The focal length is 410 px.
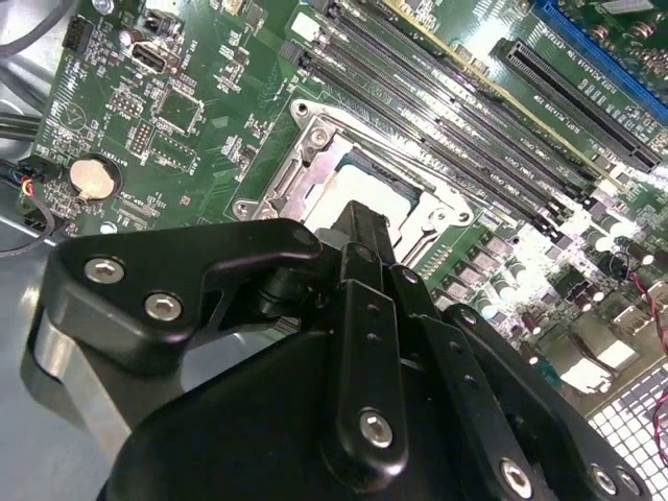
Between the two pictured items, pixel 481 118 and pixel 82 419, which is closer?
pixel 82 419

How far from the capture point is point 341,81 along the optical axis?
0.578ft

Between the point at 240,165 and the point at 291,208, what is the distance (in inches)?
1.23

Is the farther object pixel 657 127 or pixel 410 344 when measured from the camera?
pixel 657 127

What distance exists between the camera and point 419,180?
0.644 feet

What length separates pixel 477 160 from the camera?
192 millimetres

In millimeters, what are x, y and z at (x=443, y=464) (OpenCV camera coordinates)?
(19, 37, 71)

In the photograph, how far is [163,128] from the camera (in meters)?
0.187

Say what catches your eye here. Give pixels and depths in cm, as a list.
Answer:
- cpu (364, 180): 18.9 cm
- socket (313, 167): 18.8 cm

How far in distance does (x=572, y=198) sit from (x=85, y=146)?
229 mm

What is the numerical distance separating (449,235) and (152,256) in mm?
163

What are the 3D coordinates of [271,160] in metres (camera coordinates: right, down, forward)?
(-0.028, -0.041, 0.194)

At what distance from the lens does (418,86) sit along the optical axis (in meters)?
0.177

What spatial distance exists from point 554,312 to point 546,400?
16.0 centimetres

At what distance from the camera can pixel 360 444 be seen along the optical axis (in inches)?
2.34

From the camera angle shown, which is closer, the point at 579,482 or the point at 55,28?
the point at 579,482

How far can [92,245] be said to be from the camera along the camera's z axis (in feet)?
0.242

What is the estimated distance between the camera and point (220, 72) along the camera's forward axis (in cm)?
17.6
